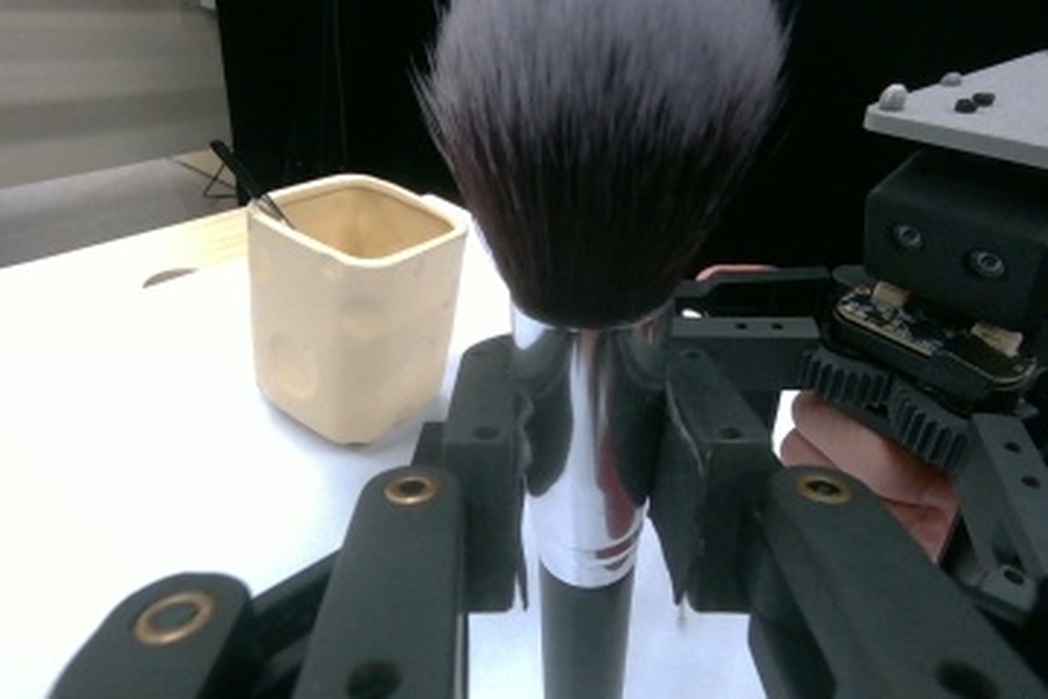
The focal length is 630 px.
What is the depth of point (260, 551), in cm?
26.3
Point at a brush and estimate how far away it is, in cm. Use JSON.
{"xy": [601, 100], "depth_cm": 5.9}
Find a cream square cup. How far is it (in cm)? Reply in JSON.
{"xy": [356, 272], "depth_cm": 25.8}
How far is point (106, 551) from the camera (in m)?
0.25
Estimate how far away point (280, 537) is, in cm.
27.0
